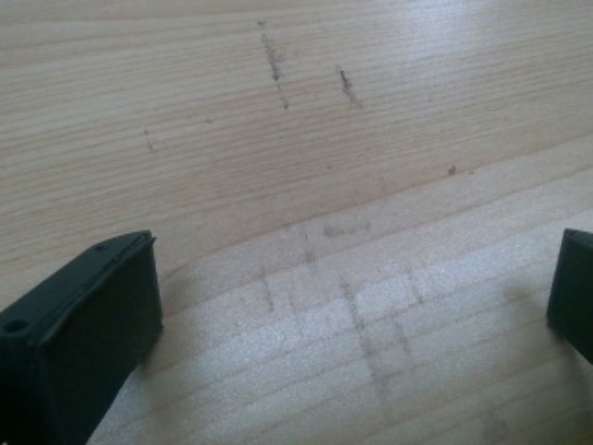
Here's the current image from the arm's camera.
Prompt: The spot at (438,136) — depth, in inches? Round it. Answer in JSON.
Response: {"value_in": 5}

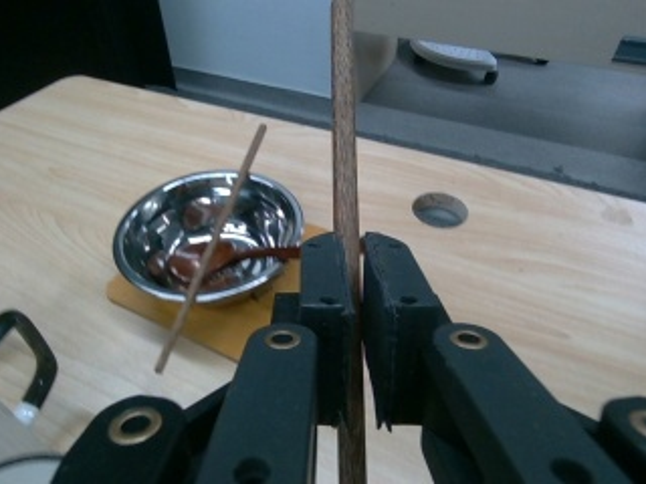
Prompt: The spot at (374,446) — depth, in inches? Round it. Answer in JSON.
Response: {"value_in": 10}

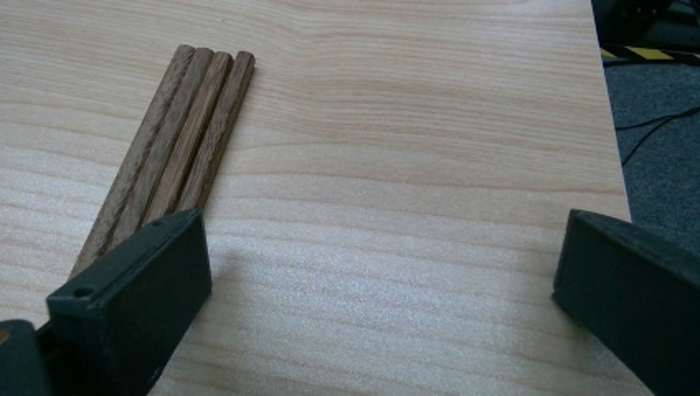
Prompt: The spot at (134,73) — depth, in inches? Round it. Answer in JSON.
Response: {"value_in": 5}

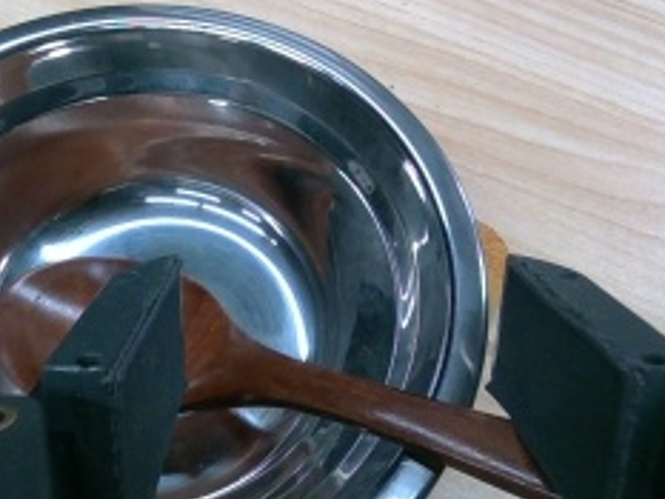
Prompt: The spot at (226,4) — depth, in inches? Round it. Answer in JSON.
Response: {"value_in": 9}

